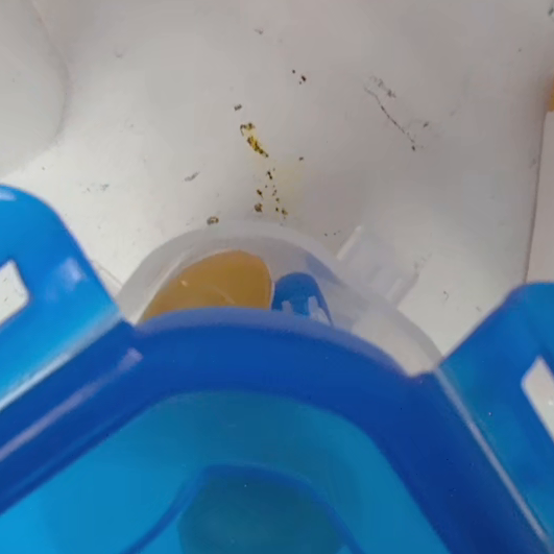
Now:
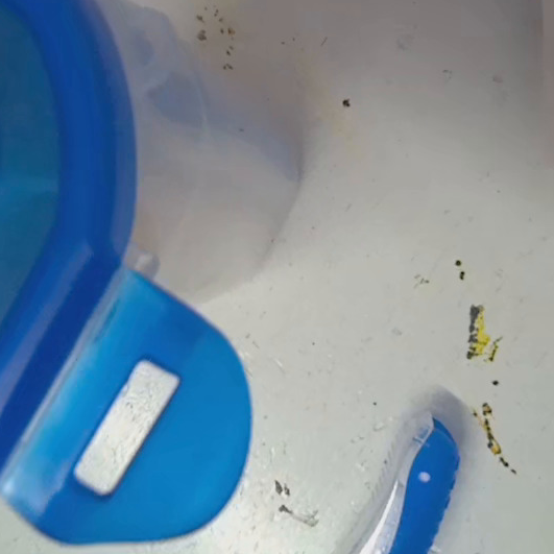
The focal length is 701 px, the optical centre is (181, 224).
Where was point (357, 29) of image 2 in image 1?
[387, 243]
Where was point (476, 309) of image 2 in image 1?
hidden
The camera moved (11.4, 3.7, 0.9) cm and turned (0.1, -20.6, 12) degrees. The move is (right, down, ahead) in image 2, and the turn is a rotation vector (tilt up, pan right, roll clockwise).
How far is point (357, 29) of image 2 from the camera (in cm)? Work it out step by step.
Same point in image 1: (387, 243)
Lens distortion: small, but non-square pixels can throw off triangulation
Estimated depth ≈ 21.6 cm
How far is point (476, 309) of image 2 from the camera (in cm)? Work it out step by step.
Same point in image 1: hidden, so can't triangulate
Estimated depth ≈ 20.6 cm
